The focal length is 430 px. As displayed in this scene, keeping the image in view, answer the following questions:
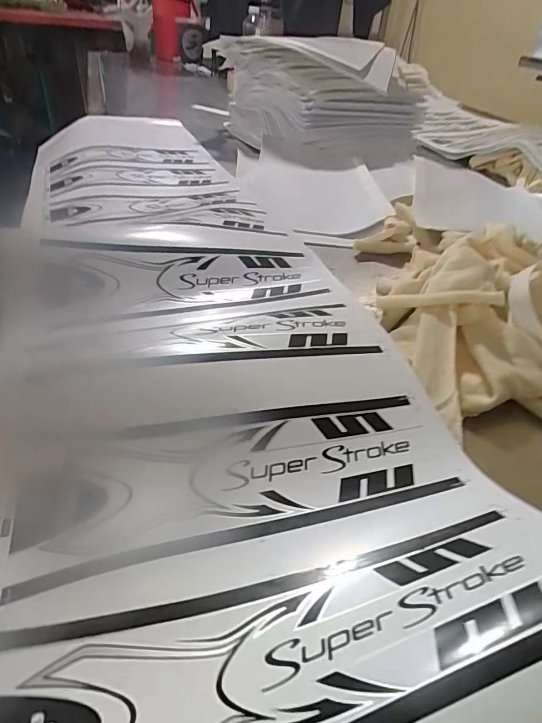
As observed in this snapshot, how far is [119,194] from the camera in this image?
631 millimetres

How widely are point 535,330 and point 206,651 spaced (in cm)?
36.3

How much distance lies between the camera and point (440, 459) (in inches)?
11.65

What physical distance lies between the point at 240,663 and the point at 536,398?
0.306 meters

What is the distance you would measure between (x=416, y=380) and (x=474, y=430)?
0.196ft

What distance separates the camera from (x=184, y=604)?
0.219m

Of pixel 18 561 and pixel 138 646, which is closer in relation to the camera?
pixel 138 646

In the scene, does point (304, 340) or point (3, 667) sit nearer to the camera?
point (3, 667)

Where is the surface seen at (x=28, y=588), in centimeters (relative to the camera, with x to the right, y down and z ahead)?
(-12.4, 11.6, 22.2)

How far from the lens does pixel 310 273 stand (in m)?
0.482

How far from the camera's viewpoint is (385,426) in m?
0.318

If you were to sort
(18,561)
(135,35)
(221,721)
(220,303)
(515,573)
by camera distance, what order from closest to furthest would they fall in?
(221,721) → (515,573) → (18,561) → (220,303) → (135,35)

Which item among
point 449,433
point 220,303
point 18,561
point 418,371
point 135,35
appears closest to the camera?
point 18,561

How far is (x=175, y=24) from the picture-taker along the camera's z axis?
148.4cm

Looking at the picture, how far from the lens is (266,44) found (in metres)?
0.777

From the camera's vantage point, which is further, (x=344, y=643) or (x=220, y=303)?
(x=220, y=303)

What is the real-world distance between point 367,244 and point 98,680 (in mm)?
519

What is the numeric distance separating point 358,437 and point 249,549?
10.9 centimetres

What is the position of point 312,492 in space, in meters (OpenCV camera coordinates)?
(0.026, 0.084, 0.277)

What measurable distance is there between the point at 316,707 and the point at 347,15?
4.374 feet

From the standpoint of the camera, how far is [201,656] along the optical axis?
201mm

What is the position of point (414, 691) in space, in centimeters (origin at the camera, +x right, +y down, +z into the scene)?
(5.5, 12.7, 16.7)

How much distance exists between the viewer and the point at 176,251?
44.9 centimetres
